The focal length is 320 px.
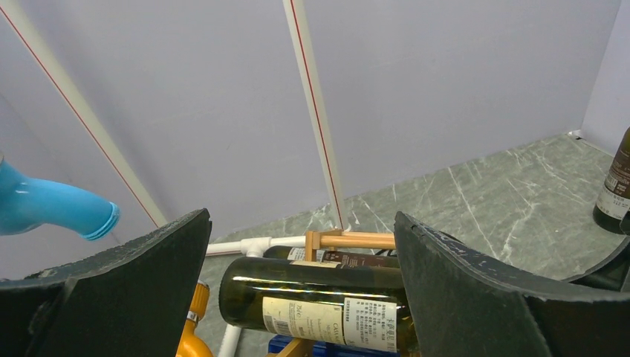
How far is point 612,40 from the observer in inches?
27.67

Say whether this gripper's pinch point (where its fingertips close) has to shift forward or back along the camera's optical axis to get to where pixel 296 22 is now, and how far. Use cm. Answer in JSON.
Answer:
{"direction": "forward", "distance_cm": 26.2}

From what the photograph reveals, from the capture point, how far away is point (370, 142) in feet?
2.399

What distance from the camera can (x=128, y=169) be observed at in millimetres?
592

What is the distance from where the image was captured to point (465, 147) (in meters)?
0.792

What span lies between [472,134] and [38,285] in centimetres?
84.7

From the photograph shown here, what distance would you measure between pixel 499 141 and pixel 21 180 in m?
0.897

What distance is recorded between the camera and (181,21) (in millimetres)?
536

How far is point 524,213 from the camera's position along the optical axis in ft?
2.108

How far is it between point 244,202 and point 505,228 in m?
0.556

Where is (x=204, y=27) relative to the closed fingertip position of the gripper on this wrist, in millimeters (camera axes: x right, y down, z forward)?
(-182, -281, 398)

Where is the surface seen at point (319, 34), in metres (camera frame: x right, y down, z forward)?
(0.010, -0.268, 0.588)

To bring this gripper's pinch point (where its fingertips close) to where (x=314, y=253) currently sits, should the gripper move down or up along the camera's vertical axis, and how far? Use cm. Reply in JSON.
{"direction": "down", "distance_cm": 6.9}

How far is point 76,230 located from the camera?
0.144m

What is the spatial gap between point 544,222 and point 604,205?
0.310 feet

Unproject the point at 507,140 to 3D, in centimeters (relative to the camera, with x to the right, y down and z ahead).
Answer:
(48.8, -10.2, 80.5)

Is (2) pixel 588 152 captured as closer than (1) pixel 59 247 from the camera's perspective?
No

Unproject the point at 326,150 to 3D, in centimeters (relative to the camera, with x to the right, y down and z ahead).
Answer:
(2.0, -4.9, 52.6)

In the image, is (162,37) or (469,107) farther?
(469,107)

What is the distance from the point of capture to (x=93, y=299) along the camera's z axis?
0.232 ft

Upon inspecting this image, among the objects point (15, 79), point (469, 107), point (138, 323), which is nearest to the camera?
point (138, 323)

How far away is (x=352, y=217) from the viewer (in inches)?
28.94

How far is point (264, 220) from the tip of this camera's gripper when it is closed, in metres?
0.657

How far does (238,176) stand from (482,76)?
57.9cm

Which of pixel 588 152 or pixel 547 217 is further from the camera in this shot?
pixel 588 152

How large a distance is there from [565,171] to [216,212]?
804 mm

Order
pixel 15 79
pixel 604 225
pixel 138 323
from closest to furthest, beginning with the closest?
pixel 138 323, pixel 15 79, pixel 604 225
